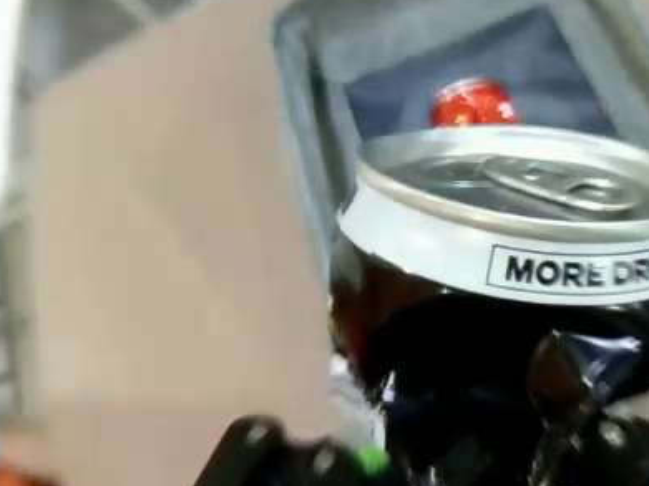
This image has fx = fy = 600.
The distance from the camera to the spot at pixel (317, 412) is 38.6 centimeters.
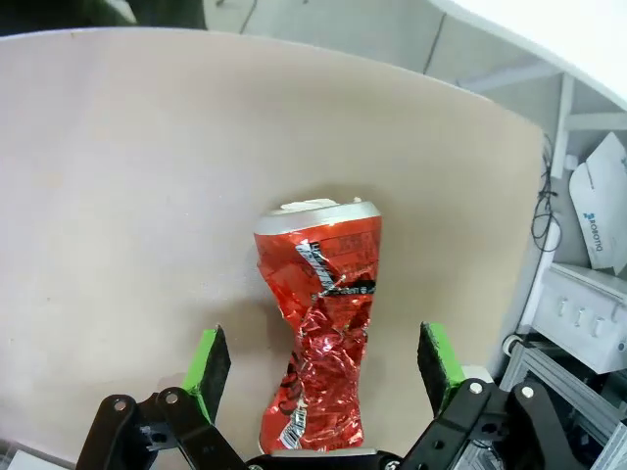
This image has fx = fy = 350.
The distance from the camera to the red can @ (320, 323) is 13.0 centimeters.
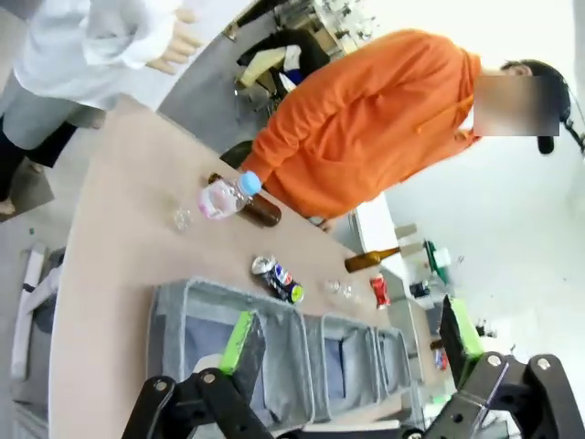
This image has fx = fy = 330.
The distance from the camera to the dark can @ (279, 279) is 67.0 centimeters.
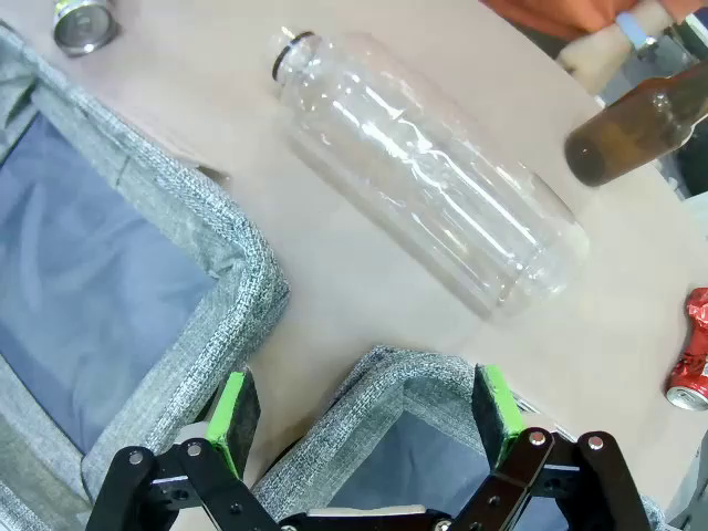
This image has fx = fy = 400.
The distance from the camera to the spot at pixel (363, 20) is 29.3 centimeters.
